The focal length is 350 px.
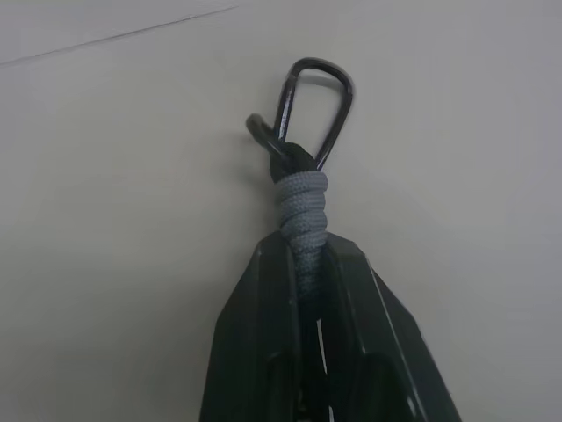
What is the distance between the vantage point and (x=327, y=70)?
10.8cm

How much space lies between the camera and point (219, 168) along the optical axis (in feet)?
0.37

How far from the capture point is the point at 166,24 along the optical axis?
0.14 meters

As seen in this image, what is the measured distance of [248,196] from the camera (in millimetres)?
109

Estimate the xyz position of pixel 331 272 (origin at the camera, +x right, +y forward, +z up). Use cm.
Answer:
(1.1, 7.3, -1.3)

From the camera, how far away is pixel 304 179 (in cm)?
8.7

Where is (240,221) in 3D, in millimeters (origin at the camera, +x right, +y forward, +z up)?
(-13, 108, -3)

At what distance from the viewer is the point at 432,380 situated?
0.184ft

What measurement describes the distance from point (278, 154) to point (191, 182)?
3.4 centimetres

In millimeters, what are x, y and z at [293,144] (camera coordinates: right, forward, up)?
(3, 96, 19)

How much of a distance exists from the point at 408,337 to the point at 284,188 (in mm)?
44

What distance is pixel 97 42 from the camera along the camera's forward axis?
13.9 centimetres

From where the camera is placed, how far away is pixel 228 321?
0.209 feet

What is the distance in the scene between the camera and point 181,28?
135mm
